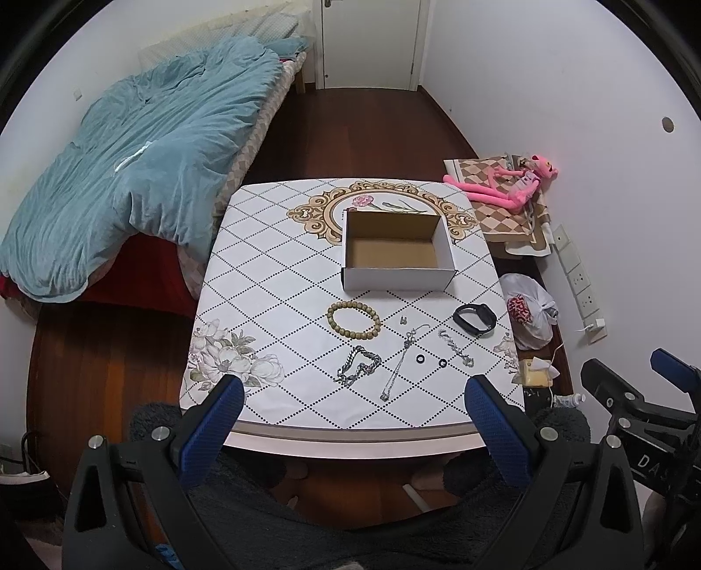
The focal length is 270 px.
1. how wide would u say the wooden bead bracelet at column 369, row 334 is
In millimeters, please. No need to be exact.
approximately 83 mm
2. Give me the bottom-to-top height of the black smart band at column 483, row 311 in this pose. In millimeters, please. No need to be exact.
approximately 17 mm
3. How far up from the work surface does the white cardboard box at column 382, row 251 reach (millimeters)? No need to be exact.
approximately 69 mm
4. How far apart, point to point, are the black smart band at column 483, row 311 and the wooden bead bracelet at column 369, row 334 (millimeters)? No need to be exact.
approximately 208 mm
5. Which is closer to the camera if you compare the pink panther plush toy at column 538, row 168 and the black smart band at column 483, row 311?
the black smart band
